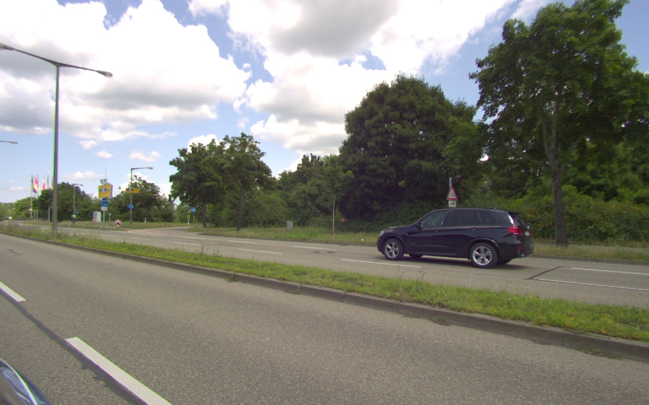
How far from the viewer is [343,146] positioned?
107ft

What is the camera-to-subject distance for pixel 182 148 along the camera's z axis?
1907 inches

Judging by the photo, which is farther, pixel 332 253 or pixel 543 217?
pixel 332 253

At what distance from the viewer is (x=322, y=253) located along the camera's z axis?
599 inches

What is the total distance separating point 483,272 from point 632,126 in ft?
36.0

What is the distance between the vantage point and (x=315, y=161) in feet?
208

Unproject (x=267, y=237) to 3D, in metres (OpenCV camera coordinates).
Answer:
(-4.12, 2.49, 26.50)

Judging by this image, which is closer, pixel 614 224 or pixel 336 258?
pixel 336 258

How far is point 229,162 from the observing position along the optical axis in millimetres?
29924

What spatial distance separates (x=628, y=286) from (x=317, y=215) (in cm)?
2968

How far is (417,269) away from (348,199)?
75.3 ft

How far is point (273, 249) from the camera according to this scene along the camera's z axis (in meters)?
16.7

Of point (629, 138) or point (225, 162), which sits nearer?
point (629, 138)

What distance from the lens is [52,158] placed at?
20403mm

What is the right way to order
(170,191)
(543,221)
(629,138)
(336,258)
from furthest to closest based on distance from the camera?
(170,191)
(629,138)
(336,258)
(543,221)

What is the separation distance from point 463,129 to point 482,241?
1172 centimetres

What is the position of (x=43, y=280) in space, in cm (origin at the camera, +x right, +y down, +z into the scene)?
(-631, 171, 817)

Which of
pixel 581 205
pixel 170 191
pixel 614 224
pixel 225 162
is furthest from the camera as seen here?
pixel 170 191

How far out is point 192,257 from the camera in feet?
33.3

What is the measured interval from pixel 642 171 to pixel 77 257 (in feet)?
129

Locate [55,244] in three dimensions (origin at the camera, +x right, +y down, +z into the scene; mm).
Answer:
(-12791, 1932, 17274)

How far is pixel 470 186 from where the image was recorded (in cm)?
2880

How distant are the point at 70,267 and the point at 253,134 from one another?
24059 millimetres
